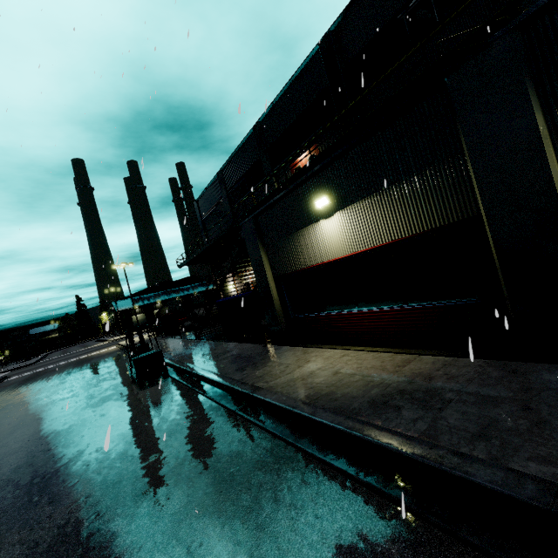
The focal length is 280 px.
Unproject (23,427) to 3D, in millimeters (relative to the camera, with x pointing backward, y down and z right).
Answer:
(-9383, 4999, -8606)

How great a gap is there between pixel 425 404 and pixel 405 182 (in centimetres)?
433

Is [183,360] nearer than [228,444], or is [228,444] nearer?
[228,444]

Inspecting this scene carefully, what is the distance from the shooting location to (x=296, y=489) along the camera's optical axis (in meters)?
3.38

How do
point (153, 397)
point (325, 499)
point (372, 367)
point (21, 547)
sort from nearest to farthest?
point (325, 499) → point (21, 547) → point (372, 367) → point (153, 397)

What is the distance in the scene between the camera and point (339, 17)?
14.7 m

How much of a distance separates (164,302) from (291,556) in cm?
7471

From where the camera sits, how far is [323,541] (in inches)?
104

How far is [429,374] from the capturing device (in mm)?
4844

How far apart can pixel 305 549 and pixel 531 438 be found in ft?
8.26

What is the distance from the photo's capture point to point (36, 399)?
1383 centimetres

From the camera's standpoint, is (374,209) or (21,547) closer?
(21,547)

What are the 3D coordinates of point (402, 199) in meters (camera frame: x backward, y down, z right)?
(-6.03, -1.72, 2.67)

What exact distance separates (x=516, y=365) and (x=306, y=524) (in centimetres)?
392

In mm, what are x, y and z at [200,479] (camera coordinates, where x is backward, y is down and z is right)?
(-4074, 2922, -1140)

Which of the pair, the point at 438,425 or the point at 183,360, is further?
the point at 183,360

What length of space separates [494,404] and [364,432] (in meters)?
1.67

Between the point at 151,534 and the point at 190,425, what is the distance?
2734 mm

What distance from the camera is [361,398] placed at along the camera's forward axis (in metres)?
4.62

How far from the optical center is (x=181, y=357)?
13.1 meters

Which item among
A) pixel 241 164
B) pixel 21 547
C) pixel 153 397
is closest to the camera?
pixel 21 547

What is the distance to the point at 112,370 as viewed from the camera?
1656 cm

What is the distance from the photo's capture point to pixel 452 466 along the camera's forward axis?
274 centimetres
